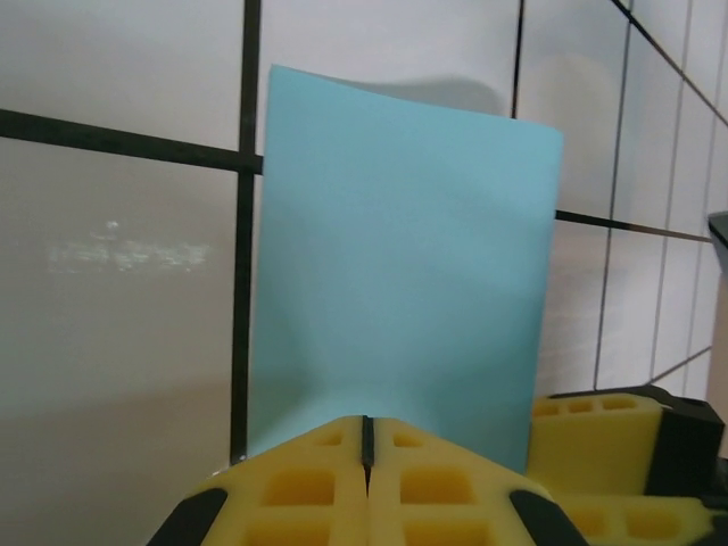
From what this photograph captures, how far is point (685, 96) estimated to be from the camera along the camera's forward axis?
29.4 cm

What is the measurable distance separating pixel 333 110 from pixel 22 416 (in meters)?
0.083

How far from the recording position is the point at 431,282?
12.3 centimetres

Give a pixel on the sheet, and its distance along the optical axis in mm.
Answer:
(398, 251), 118 mm

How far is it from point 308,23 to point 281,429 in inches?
3.55

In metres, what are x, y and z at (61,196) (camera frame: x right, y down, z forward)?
(-0.047, -0.013, 0.070)

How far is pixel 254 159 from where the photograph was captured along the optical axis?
0.092 m

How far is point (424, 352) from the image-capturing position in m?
0.126

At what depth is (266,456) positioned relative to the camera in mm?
74

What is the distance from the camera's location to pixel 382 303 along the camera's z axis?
0.117m

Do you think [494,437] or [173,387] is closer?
[173,387]

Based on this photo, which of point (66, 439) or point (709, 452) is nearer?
point (66, 439)

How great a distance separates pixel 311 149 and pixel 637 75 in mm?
218

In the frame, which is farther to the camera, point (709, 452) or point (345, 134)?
point (709, 452)

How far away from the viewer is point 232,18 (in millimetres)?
86

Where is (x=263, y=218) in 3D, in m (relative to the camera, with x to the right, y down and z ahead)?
(-0.021, -0.012, 0.094)

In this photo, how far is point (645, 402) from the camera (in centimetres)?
14.6

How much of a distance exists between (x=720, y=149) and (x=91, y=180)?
47.3 centimetres
